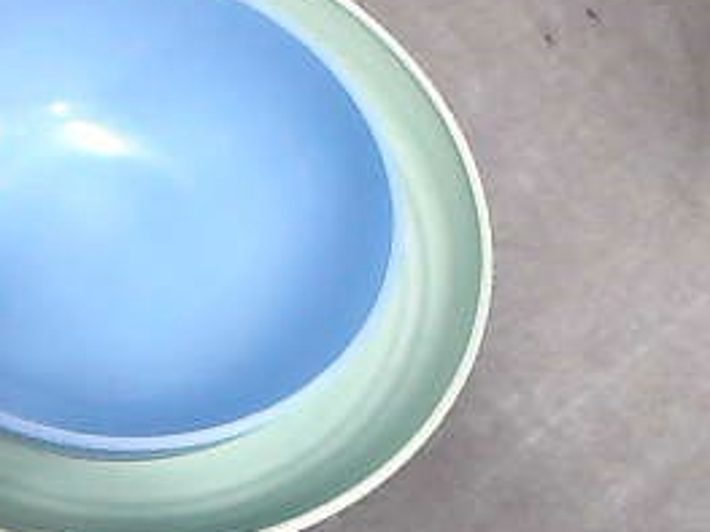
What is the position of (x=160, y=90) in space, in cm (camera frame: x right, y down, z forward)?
(-5.5, -5.0, 36.6)

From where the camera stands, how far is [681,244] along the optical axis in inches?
16.64

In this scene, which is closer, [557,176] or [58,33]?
[58,33]

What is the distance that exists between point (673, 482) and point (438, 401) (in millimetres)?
94

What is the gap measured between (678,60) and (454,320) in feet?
0.56

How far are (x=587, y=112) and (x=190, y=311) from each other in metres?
0.17

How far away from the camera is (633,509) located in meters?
0.37

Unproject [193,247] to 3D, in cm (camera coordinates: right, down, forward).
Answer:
(-4.6, -0.5, 36.2)

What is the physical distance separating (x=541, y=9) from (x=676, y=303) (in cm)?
12.3

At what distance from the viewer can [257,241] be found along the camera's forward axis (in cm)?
36.3

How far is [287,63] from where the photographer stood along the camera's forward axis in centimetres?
35.8

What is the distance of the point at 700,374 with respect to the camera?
1.311ft

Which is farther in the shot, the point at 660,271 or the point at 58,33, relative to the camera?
the point at 660,271

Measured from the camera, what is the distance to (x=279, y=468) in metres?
0.33

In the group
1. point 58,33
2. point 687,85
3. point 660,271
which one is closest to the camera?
point 58,33

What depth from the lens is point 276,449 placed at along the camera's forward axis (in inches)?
12.81

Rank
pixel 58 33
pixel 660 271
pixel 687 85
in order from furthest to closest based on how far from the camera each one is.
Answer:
pixel 687 85
pixel 660 271
pixel 58 33

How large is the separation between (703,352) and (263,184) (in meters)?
0.16

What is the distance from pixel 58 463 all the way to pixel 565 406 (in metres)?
0.15

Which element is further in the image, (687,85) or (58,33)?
(687,85)

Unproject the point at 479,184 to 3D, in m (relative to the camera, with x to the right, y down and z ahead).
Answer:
(0.038, -0.025, 0.382)

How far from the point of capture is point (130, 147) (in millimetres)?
368

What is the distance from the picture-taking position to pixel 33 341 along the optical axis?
0.33m
